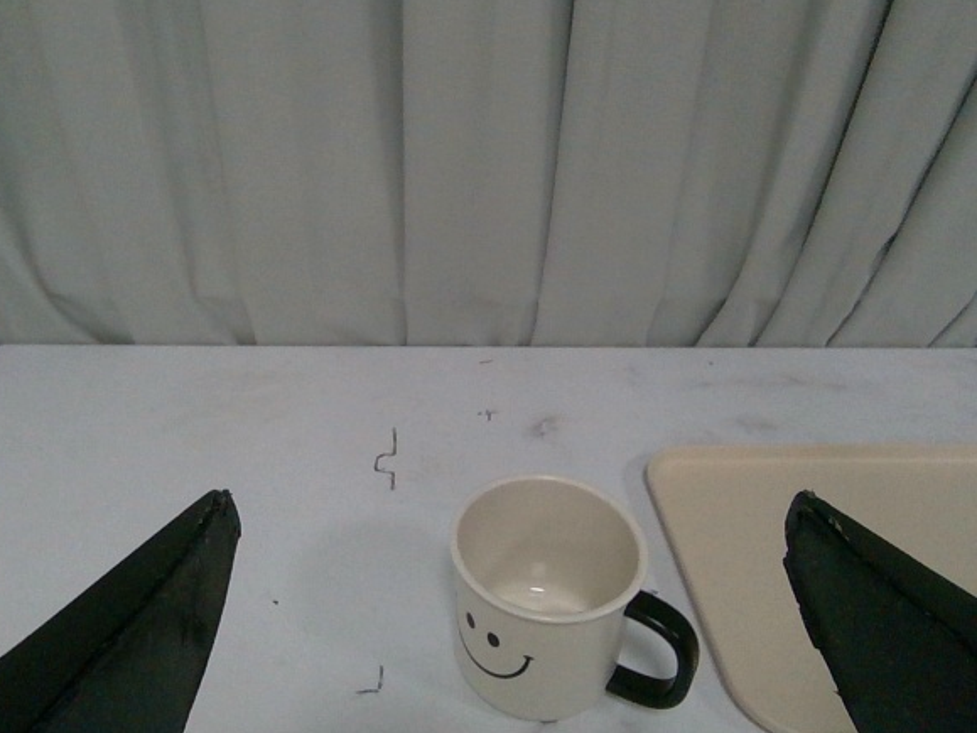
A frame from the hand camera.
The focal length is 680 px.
Mirror this picture across its vertical midline: is the handle now left or right of centre? -> left
If an object sitting exactly at the photo's centre swapped places with the handle, which way would the handle move, left or right? -> left
Suppose the mug is slid to the right in the camera's view while the gripper stays still. Relative to the gripper, is the mug moving away from it or toward it? -> away from it
